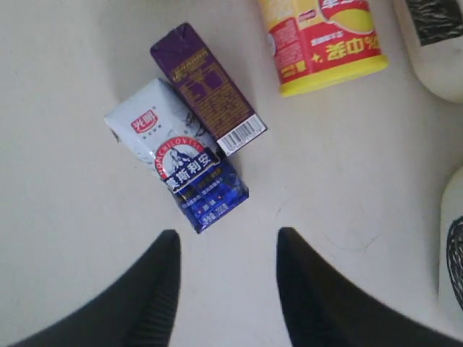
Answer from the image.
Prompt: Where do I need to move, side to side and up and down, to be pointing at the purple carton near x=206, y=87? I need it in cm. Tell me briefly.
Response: About 1.3 centimeters left and 3.6 centimeters up.

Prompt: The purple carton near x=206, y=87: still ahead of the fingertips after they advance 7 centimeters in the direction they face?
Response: Yes.

